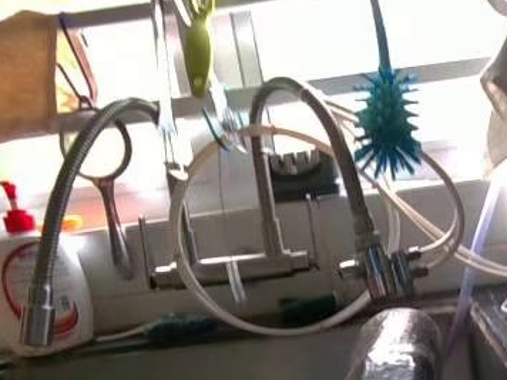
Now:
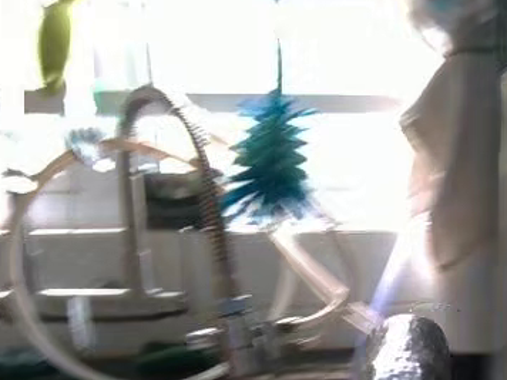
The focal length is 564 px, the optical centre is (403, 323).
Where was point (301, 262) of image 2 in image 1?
[410, 209]
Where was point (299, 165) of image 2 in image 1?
[409, 122]
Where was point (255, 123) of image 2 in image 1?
[369, 94]
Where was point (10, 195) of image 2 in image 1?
[169, 187]
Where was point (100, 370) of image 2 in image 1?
[250, 322]
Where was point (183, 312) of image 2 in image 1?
[310, 268]
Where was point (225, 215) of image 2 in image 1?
[356, 167]
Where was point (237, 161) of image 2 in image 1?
[357, 125]
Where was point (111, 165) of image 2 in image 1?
[245, 150]
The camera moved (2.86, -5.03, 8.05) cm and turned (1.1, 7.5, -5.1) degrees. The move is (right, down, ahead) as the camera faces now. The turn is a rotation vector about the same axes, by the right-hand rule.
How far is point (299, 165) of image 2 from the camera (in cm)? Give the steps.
In image 1: (409, 122)
Lens distortion: small
With the camera's turn undone = (409, 122) rotated by (-1.1, -7.5, 5.1) degrees = (353, 131)
Disparity in x = 353 - 299 = 54 px
Pixels from centre = 353 - 403 = -50 px
Depth = (focal length · move right - pixels from centre · move ahead) / disparity = (564 · 2.86 - (-50) · 8.05) / 54 = (1613.04 - (-402.5)) / 54 = 2015.54 / 54 = 37.3 cm
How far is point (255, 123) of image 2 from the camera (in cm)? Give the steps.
In image 1: (369, 94)
Lens distortion: small
With the camera's turn undone = (369, 94) rotated by (-1.1, -7.5, 5.1) degrees = (315, 98)
Disparity in x = 315 - 255 = 60 px
Pixels from centre = 315 - 403 = -88 px
Depth = (focal length · move right - pixels from centre · move ahead) / disparity = (564 · 2.86 - (-88) · 8.05) / 60 = (1613.04 - (-708.4)) / 60 = 2321.44 / 60 = 38.7 cm
